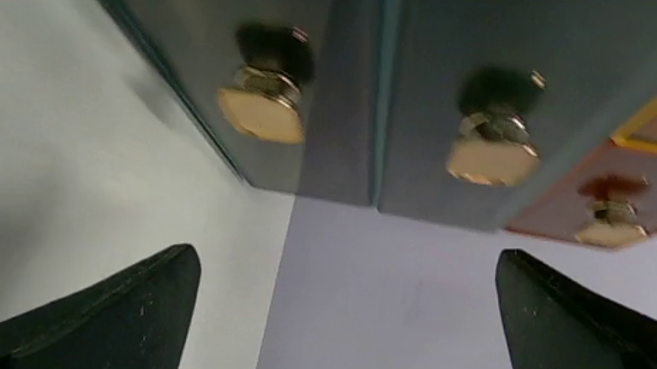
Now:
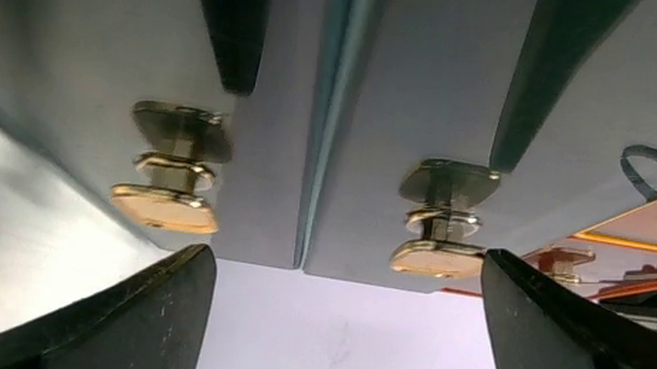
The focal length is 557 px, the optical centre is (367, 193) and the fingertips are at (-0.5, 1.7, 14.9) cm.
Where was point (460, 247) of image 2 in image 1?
[513, 141]
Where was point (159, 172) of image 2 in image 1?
[255, 80]
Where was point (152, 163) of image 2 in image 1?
[248, 72]
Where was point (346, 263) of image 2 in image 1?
[416, 198]
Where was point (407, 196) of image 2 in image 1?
[463, 108]
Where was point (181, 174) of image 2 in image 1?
[273, 81]
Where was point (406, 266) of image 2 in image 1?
[462, 171]
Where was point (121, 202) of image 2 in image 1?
[225, 103]
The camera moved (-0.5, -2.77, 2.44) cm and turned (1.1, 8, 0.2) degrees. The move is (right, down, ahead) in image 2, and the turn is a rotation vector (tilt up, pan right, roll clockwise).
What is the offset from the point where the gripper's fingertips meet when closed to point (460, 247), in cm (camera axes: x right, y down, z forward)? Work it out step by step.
In image 1: (513, 141)
Lens distortion: small
With the camera's turn undone = (513, 141) rotated by (-1.1, -8, -0.2) degrees = (432, 153)
Parallax in y = 153 - 247 = -94 px
Pixels from centre = 153 - 193 = -40 px
Depth = (focal length · move down - pixels from centre · move ahead) / parallax = (557 · (-2.77) - (-40) · 2.44) / (-94) = (-1542.89 - (-97.6)) / (-94) = -1445.29 / (-94) = 15.4 cm
Right of the camera = (x - centre x) · depth / focal length = (460 - 367) · 15.4 / 557 = 2.6 cm
Down from the camera = (y - centre y) · depth / focal length = (247 - 193) · 15.4 / 557 = 1.5 cm
From the fingertips = (right, down, depth) - fingertips = (2.6, 1.5, 15.4) - (-0.5, 1.7, 14.9) = (3.1, -0.2, 0.5) cm
Would closing now pinch that exact spot? maybe
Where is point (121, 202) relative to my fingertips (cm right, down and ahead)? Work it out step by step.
In image 1: (225, 103)
Lens distortion: small
With the camera's turn undone = (225, 103) rotated by (-1.1, -8, -0.2) degrees = (139, 111)
Parallax in y = 111 - 202 = -91 px
Pixels from centre = 111 - 193 = -82 px
Depth = (focal length · move down - pixels from centre · move ahead) / parallax = (557 · (-2.77) - (-82) · 2.44) / (-91) = (-1542.89 - (-200.08)) / (-91) = -1342.81 / (-91) = 14.8 cm
Right of the camera = (x - centre x) · depth / focal length = (121 - 367) · 14.8 / 557 = -6.5 cm
Down from the camera = (y - centre y) · depth / focal length = (202 - 193) · 14.8 / 557 = 0.2 cm
From the fingertips = (right, down, depth) - fingertips = (-6.5, 0.2, 14.8) - (-0.5, 1.7, 14.9) = (-6.0, -1.5, -0.1) cm
Would closing now pinch that exact spot? no
